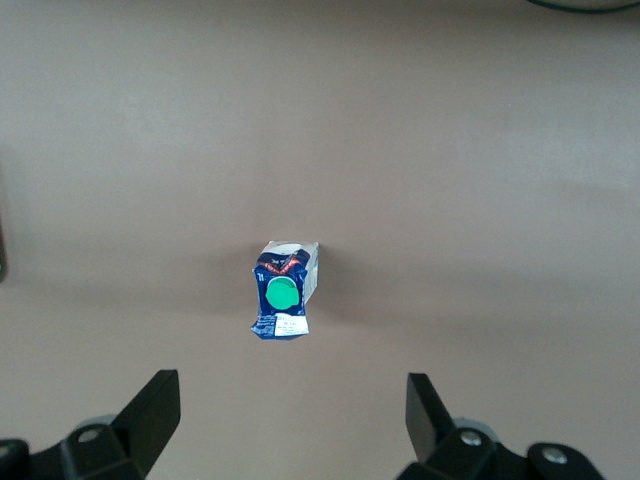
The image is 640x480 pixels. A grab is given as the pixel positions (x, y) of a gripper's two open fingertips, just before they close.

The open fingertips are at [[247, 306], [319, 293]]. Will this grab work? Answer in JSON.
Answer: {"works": true}

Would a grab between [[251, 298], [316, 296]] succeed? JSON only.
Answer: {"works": true}

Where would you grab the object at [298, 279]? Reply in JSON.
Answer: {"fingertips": [[253, 295], [315, 293]]}

